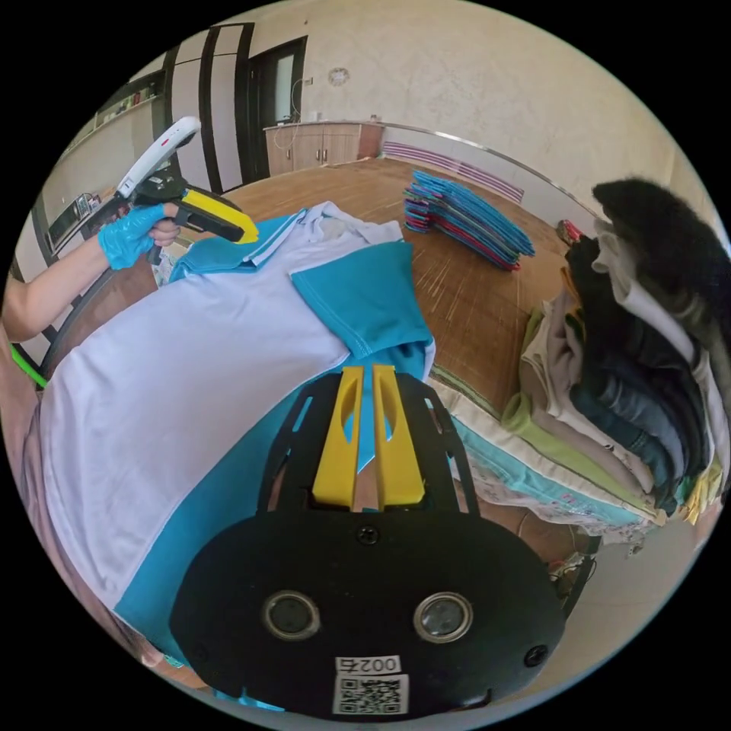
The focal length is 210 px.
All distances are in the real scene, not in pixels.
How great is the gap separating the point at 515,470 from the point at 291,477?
0.396m

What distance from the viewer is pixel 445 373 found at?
12.71 inches

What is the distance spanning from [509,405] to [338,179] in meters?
1.241

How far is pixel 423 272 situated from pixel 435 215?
29.3 centimetres

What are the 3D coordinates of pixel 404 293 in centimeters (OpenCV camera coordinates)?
(6.3, -12.9, 34.8)

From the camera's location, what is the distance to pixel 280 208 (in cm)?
57.3

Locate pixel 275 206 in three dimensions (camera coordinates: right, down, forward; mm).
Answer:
(-326, -570, 580)

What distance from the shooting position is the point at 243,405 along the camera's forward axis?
0.237 metres

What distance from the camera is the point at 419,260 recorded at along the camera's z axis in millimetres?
469

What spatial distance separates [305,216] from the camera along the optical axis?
19.19 inches

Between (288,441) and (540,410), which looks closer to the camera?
(288,441)

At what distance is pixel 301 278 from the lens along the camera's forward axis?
1.144ft

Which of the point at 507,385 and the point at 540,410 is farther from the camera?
the point at 507,385

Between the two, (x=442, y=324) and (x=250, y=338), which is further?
(x=442, y=324)

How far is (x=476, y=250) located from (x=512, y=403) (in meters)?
0.508

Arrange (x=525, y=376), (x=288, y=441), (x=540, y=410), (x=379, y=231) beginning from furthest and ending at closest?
(x=379, y=231) → (x=525, y=376) → (x=540, y=410) → (x=288, y=441)

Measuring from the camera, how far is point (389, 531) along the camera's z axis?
0.045 meters

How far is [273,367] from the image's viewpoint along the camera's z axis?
27.5 cm

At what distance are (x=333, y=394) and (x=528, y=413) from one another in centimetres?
31.2

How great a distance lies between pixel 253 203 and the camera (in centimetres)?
60.2

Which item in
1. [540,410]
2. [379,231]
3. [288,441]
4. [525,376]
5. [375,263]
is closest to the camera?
[288,441]

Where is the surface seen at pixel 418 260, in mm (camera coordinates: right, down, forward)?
(122, -262, 469)

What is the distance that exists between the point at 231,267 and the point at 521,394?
0.582m
